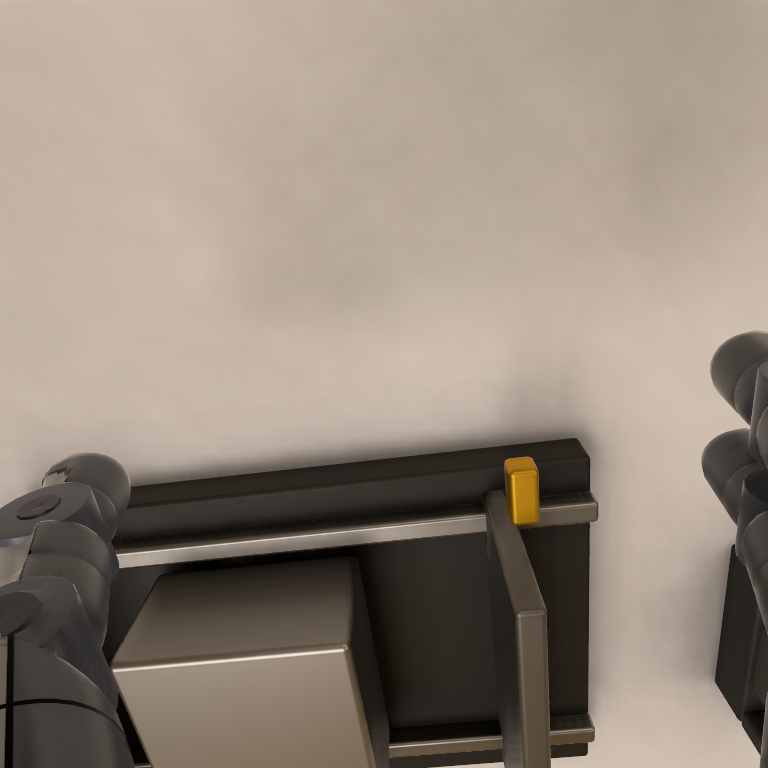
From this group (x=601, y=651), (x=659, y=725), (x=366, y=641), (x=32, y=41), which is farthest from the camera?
(x=659, y=725)

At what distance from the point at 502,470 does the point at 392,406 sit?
52mm

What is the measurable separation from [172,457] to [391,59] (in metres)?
0.18

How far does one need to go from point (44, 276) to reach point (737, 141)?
0.26 metres

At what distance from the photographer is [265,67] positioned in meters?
0.19

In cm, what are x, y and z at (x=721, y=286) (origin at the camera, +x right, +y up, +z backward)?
(13.0, 3.8, -21.4)

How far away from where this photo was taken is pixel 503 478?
22.7 cm

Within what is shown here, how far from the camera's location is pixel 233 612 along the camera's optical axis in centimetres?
21.8

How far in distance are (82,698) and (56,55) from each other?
0.674ft

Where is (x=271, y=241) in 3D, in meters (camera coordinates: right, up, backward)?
(-0.042, 0.054, -0.210)

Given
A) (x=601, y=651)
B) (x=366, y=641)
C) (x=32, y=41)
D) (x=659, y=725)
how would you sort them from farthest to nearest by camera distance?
1. (x=659, y=725)
2. (x=601, y=651)
3. (x=366, y=641)
4. (x=32, y=41)

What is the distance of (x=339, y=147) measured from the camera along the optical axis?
19.7cm

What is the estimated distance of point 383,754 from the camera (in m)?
0.25

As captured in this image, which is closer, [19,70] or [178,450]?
[19,70]

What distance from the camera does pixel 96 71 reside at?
0.620 feet

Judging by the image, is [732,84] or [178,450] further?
[178,450]

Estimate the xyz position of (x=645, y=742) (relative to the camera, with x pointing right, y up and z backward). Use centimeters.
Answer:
(14.6, -20.0, -31.1)

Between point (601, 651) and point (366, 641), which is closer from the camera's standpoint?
point (366, 641)

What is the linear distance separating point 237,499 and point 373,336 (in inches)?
3.49

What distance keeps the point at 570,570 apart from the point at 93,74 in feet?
0.87

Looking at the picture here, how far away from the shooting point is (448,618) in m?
0.26

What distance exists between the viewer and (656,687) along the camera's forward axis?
295 millimetres

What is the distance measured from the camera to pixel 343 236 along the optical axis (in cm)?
20.9
